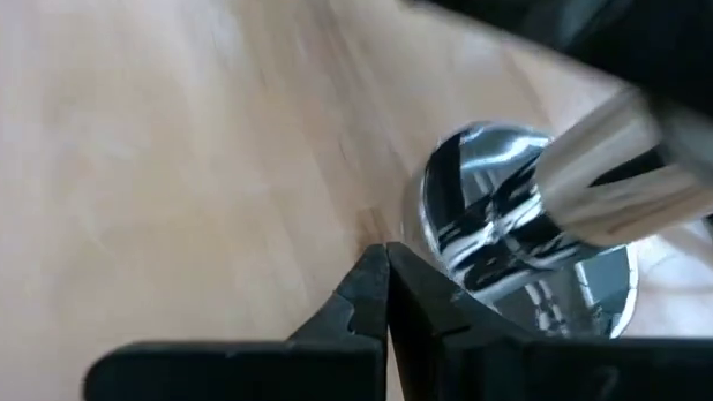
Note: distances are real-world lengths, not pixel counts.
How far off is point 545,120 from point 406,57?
9.1 cm

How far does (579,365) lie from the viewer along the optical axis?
1.31 inches

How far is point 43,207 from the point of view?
134 millimetres

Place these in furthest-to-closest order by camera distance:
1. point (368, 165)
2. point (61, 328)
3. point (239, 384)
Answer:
point (368, 165) → point (61, 328) → point (239, 384)

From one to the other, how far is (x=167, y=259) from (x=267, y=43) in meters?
0.128

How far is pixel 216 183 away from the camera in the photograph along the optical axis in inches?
6.13

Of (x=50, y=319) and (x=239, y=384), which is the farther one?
(x=50, y=319)

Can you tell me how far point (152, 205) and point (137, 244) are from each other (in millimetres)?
17

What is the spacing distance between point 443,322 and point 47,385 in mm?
121

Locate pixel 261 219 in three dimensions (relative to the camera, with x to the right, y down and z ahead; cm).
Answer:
(-3.9, 0.8, 15.3)

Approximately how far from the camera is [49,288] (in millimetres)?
122

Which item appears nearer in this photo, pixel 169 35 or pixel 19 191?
pixel 19 191

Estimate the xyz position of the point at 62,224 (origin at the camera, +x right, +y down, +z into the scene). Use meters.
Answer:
(-0.106, 0.009, 0.133)

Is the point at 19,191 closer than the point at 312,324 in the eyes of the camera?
No

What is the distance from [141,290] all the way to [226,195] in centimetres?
4.8

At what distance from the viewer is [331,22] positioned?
22.7 cm

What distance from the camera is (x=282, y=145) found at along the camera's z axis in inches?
6.82

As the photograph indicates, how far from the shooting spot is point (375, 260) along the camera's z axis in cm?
8.9

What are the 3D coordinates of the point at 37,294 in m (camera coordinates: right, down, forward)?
(-0.104, 0.031, 0.120)

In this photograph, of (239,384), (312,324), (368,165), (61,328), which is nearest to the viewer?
(239,384)

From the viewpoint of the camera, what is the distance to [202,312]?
0.129 m

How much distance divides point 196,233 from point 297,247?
1.53 inches

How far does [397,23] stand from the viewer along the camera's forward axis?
0.243m
